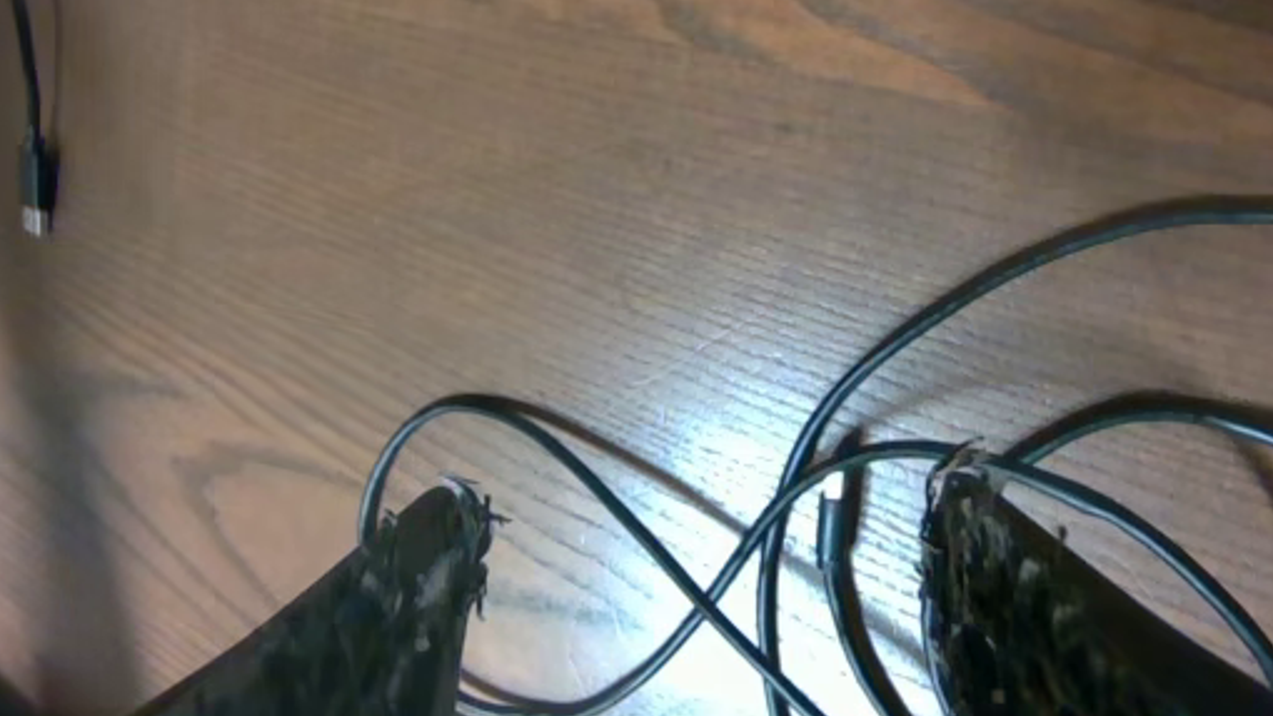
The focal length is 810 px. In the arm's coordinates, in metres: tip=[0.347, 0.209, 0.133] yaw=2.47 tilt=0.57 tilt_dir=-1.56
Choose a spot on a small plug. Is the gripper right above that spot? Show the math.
Small plug: at (36, 158)
Going straight down, the gripper lands at: (881, 399)
Offset right in the picture ≈ -0.374 m
Offset up in the picture ≈ 0.086 m
Picture right, in the arm's axes = (cos(yaw), sin(yaw)) = (cos(2.47), sin(2.47)) = (-0.783, 0.622)
Picture up, in the arm's axes = (-sin(yaw), cos(yaw)) = (-0.622, -0.783)
Move = offset right × picture right + offset up × picture up = -0.374 × (-0.783, 0.622) + 0.086 × (-0.622, -0.783) = (0.239, -0.300) m
Target = tip + move = (0.347, 0.209) + (0.239, -0.300) = (0.586, -0.091) m
Length of the move = √(0.239² + (-0.300)²) = 0.384 m
Lined up (within 0.02 m)? 0.384 ≥ 0.02, so no
